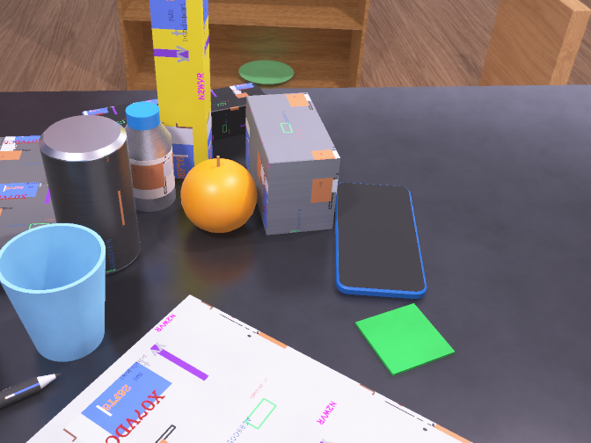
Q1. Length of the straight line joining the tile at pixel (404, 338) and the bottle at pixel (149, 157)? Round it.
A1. 27 centimeters.

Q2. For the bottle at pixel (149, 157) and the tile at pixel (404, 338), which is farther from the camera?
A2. The bottle.

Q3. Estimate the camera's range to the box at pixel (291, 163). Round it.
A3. 55 centimeters.

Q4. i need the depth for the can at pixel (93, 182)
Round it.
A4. 48 centimeters.

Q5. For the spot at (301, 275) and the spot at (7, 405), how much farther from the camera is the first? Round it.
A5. 12 centimeters.

